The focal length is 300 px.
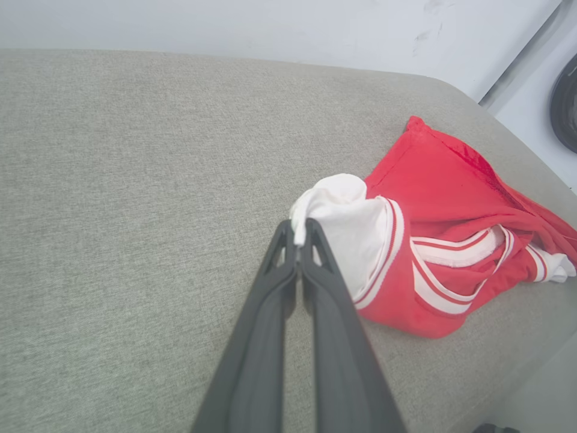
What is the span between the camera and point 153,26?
0.516 meters

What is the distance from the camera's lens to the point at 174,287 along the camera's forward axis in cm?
20.0

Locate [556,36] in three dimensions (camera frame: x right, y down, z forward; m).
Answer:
(0.849, -0.570, 0.807)

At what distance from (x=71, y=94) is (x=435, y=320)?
0.391 meters

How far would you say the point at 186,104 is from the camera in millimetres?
313

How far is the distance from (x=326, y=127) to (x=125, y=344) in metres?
0.291

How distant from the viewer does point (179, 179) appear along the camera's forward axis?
250mm

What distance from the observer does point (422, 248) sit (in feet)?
0.837

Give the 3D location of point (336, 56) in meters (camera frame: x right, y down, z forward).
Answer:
(0.117, -0.396, 0.700)

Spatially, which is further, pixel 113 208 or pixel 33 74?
pixel 33 74

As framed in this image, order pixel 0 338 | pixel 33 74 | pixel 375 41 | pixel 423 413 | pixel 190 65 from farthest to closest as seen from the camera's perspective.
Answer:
pixel 375 41, pixel 190 65, pixel 33 74, pixel 423 413, pixel 0 338

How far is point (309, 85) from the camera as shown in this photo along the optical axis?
1.359ft

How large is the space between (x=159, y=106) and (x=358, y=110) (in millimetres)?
252

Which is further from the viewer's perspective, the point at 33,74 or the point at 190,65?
the point at 190,65

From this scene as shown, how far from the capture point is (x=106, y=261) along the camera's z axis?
198mm

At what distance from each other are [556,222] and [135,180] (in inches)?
18.60

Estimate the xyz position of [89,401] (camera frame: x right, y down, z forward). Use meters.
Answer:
(-0.105, 0.098, 0.159)

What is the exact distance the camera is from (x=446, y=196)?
1.017 feet

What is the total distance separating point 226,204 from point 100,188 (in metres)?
0.094

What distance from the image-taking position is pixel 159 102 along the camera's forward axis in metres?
0.307

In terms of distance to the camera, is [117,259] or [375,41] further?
[375,41]

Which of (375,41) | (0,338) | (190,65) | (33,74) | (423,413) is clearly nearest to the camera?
(0,338)

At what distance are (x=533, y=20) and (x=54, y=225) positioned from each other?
129.2cm
